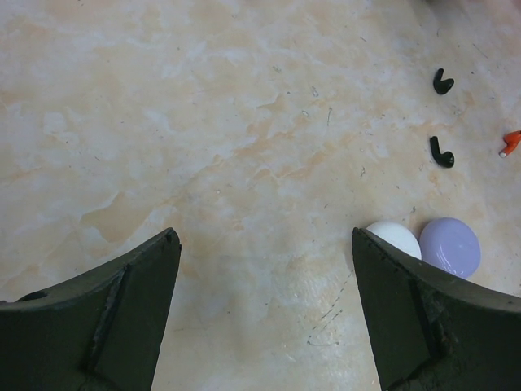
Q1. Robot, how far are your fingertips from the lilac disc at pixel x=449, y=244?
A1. 17.0 centimetres

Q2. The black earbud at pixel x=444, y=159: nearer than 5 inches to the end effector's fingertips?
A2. no

